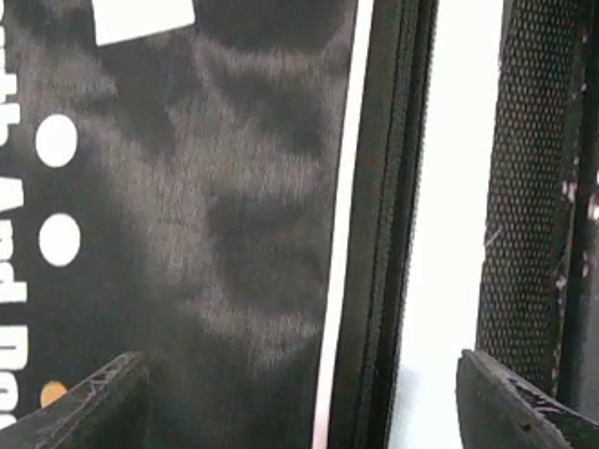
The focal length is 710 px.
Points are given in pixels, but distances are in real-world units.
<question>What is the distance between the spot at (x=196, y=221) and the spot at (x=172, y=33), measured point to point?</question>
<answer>Roughly 4.5 cm in a straight line.</answer>
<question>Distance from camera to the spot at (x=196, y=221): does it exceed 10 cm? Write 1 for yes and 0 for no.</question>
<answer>1</answer>
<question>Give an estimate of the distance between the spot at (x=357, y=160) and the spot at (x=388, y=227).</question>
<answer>Somewhere around 1.6 cm.</answer>
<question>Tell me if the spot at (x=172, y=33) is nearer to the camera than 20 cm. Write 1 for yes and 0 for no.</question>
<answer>1</answer>
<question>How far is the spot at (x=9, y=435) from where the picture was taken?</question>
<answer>Maybe 9.9 cm.</answer>
